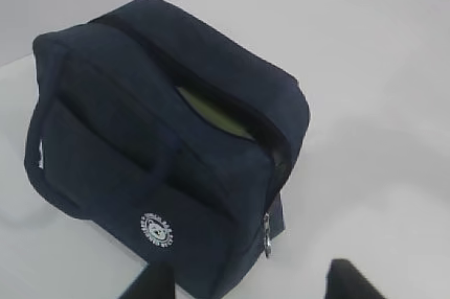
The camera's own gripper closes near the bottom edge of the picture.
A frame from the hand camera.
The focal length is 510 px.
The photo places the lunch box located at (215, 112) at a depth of 39 cm.
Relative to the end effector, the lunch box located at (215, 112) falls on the left.
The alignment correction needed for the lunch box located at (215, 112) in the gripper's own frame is 2 cm to the left and 3 cm down.
